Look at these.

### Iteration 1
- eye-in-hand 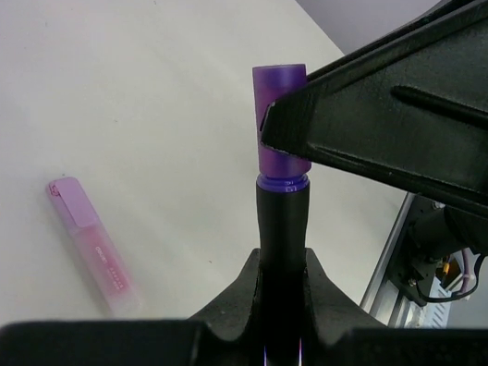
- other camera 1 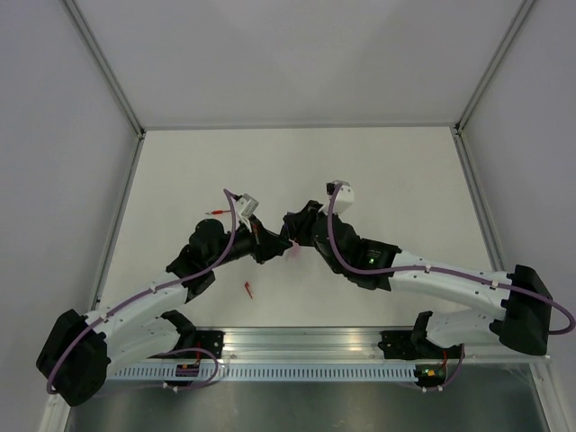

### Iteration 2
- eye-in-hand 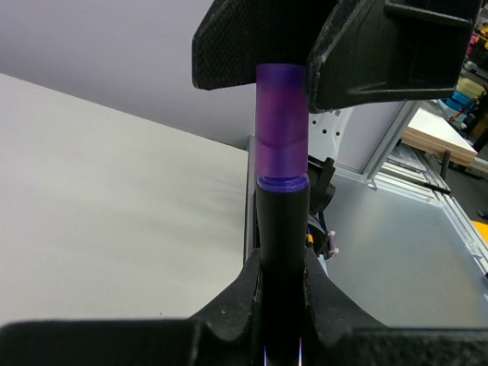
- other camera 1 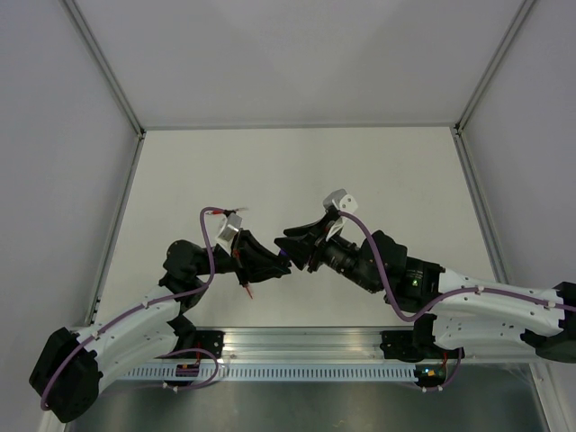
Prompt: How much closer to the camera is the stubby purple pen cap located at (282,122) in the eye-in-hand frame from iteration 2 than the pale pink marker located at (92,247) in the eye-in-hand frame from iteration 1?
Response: 16.8 centimeters

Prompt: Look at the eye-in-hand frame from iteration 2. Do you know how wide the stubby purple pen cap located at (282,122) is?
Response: About 1.4 centimeters

